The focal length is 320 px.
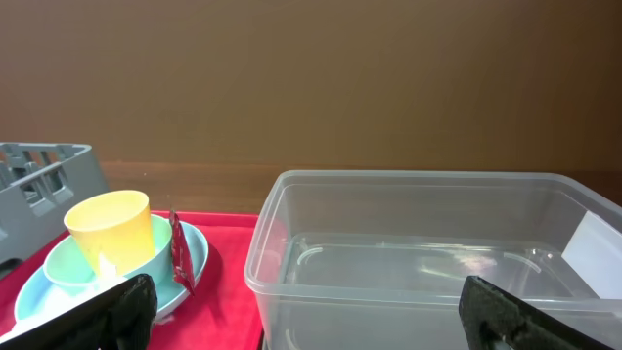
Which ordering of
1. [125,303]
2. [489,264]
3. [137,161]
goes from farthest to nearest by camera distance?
[137,161] → [489,264] → [125,303]

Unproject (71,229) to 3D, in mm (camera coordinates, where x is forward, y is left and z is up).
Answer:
(282, 216, -49)

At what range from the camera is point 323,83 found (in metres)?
0.545

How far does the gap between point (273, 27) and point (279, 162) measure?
240 millimetres

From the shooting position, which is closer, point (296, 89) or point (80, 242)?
point (80, 242)

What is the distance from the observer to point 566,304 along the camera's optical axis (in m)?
0.188

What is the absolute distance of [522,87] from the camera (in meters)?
0.518

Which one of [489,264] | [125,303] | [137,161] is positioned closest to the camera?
[125,303]

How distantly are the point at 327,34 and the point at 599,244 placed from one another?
0.435 m

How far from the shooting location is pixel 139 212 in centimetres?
30.1

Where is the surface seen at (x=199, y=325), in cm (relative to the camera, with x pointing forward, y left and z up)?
(29.6, 10.5, -14.1)

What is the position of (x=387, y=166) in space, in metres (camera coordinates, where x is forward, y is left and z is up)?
(0.599, -0.144, 0.016)

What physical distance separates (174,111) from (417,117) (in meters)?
0.444

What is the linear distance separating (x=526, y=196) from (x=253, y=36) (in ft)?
1.484

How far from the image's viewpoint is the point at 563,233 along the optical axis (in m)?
0.332

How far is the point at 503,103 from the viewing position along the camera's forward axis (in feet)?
1.747

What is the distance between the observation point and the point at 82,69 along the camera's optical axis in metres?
0.572

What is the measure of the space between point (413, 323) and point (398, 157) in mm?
410

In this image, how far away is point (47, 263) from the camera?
299 millimetres

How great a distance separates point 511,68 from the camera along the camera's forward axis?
0.509 metres

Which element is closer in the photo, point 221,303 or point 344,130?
point 221,303

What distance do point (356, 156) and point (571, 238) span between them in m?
0.343

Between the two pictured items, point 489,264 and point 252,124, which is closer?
point 489,264
